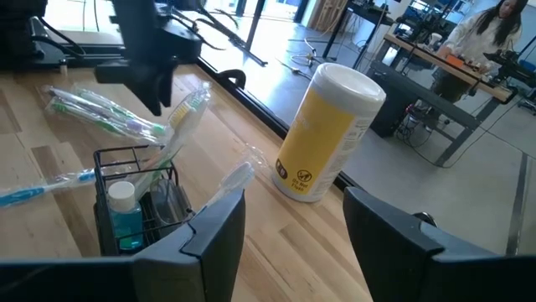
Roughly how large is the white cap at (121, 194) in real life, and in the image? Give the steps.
Real span ≈ 2.8 cm
Edges: (121, 181), (121, 211)
Span in the image = 211 - 181 = 30 px
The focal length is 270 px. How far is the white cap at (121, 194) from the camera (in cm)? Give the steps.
Distance = focal length * real span / span in the image = 270 * 2.8 / 30 = 25.2 cm
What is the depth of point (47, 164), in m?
0.355
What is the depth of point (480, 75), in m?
2.545
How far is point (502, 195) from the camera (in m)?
2.655
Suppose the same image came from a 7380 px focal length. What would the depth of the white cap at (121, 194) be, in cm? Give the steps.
Distance = focal length * real span / span in the image = 7380 * 2.8 / 30 = 688.8 cm
